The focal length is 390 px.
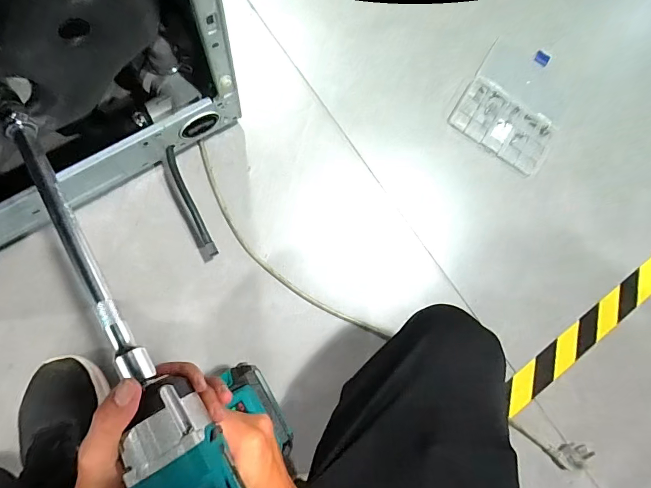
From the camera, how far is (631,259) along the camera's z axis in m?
0.66

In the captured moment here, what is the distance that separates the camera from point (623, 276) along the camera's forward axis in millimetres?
656

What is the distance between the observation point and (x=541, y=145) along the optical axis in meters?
0.67

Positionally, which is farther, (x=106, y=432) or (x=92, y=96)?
(x=92, y=96)

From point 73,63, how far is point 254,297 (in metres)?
0.36

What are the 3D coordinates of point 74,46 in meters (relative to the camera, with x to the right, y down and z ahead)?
(-0.203, -0.160, 0.320)

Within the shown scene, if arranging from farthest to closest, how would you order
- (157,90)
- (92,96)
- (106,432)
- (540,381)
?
1. (540,381)
2. (157,90)
3. (92,96)
4. (106,432)

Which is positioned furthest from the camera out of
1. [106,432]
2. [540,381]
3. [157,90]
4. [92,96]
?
[540,381]

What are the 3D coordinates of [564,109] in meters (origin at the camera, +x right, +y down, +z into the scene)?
(0.411, -0.231, 0.679)

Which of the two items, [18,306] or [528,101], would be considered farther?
[528,101]

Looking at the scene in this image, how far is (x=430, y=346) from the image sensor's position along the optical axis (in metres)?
0.39

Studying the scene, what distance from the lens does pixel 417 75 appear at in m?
0.65

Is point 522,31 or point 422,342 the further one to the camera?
point 522,31

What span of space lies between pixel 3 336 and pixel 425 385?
568 millimetres

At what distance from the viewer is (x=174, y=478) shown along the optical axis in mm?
243

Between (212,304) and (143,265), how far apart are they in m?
0.11

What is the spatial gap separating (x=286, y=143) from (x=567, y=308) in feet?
1.73

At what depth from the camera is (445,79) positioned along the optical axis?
0.66m

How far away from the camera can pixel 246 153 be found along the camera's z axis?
607mm

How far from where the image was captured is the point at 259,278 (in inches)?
23.25

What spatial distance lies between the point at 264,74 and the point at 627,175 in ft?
2.10

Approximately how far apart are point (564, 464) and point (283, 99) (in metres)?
0.72

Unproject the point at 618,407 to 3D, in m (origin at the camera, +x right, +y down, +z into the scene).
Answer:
(0.526, 0.293, 0.708)
